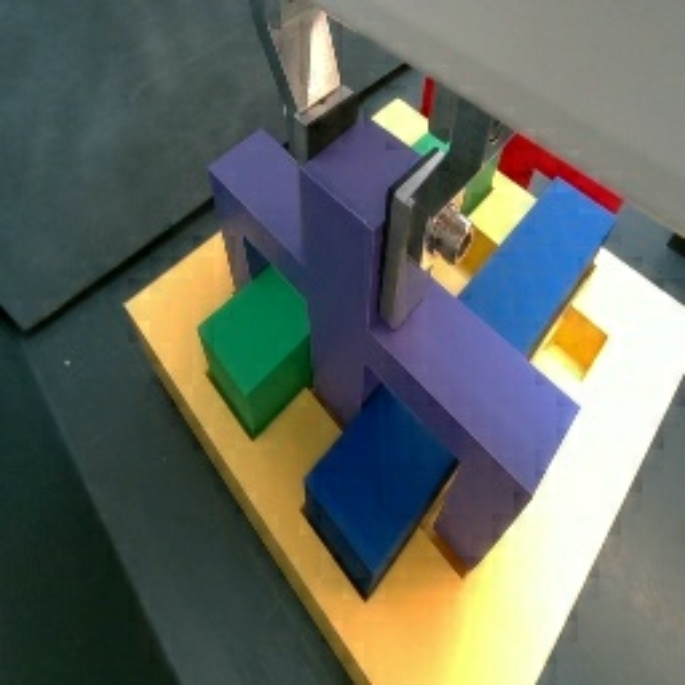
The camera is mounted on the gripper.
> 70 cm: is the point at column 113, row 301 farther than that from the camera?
No.
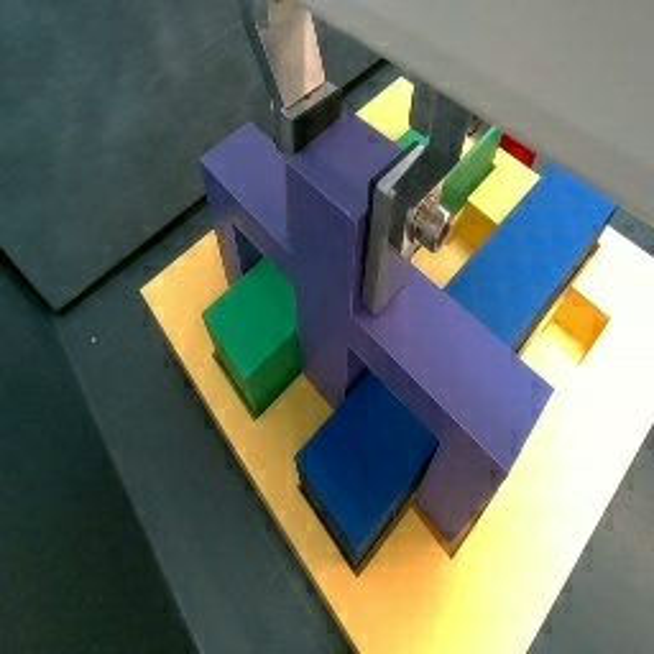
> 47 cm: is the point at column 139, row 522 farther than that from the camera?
No.
